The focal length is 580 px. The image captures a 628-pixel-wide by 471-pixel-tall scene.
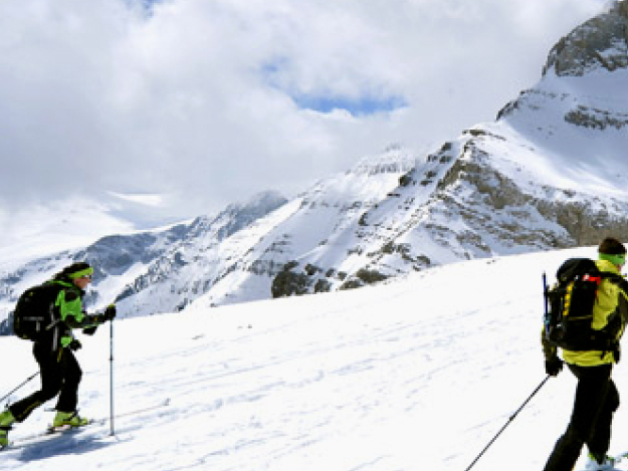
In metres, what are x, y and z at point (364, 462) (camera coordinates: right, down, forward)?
(0.64, 2.76, 7.14)

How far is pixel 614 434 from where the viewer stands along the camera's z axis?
262 inches

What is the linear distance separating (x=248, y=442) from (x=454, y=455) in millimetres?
2982

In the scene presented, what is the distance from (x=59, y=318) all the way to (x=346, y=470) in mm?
5213

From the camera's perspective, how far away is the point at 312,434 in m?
8.44

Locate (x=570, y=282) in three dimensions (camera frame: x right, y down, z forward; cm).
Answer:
(241, 46, 516)

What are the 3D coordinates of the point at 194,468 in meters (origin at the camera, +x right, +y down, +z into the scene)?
(-1.41, 2.89, 7.69)

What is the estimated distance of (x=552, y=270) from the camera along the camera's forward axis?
20.7 metres

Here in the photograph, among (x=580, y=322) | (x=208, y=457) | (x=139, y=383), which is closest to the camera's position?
(x=580, y=322)

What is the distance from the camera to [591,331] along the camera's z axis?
5035mm

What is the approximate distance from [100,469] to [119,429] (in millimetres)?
1775

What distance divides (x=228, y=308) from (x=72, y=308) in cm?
1672

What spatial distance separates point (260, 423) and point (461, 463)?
11.9 feet

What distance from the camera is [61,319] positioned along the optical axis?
9721mm

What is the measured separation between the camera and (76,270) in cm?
998

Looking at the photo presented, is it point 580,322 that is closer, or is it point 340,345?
point 580,322

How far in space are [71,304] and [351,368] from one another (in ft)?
17.5

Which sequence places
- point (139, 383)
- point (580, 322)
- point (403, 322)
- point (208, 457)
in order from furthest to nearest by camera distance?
point (403, 322), point (139, 383), point (208, 457), point (580, 322)

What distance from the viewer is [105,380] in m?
13.6

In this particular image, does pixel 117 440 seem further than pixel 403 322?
No

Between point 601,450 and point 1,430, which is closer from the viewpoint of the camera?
point 601,450

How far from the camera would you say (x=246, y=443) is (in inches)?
330

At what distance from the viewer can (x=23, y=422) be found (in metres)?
10.7
